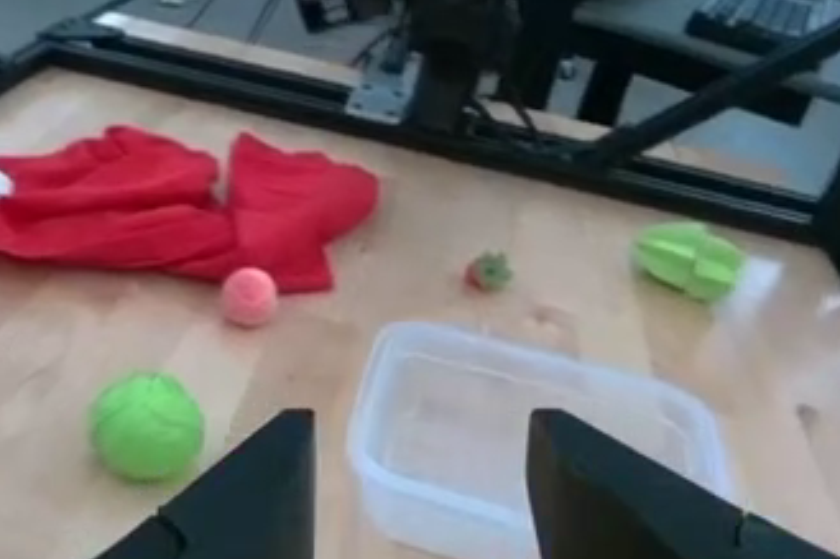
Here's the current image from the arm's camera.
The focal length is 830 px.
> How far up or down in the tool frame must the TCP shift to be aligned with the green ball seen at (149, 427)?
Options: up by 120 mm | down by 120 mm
down by 120 mm
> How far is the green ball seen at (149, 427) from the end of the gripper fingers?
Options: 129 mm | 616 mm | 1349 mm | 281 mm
281 mm
